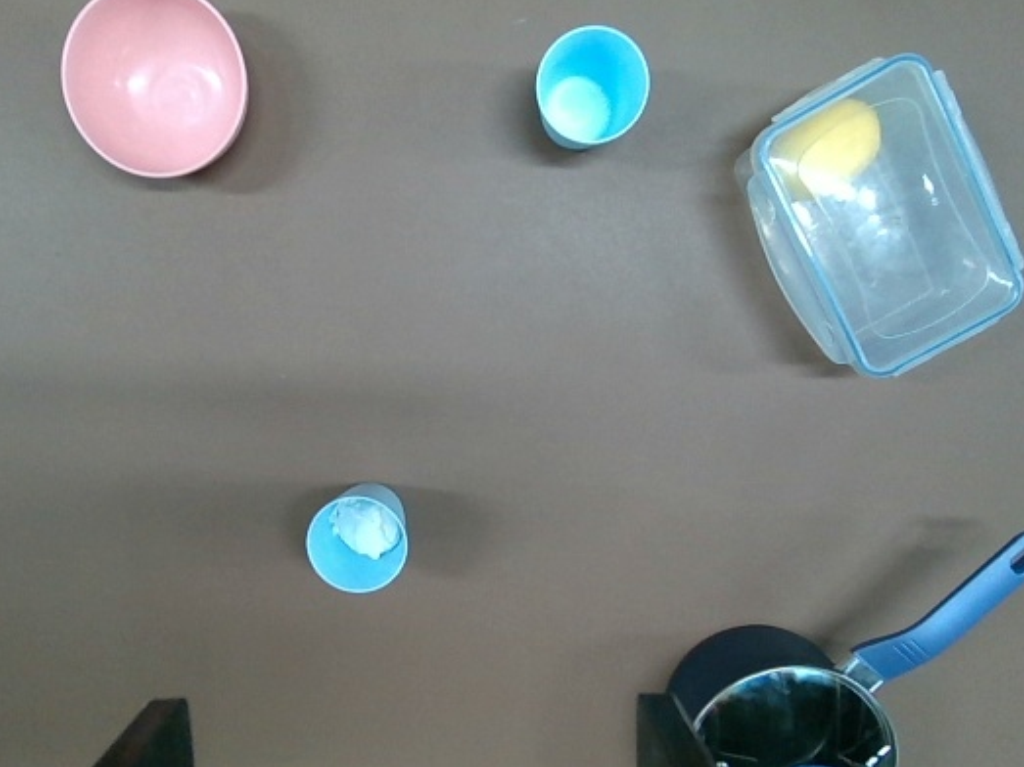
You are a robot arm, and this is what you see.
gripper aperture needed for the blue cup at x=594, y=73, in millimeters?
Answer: I'd put it at 85 millimeters.
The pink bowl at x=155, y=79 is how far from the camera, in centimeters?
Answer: Somewhere near 57.4 centimeters.
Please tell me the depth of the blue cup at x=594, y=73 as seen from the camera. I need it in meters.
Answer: Its depth is about 0.564 meters.
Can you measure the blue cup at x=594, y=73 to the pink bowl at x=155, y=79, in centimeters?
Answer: About 33.3 centimeters apart.
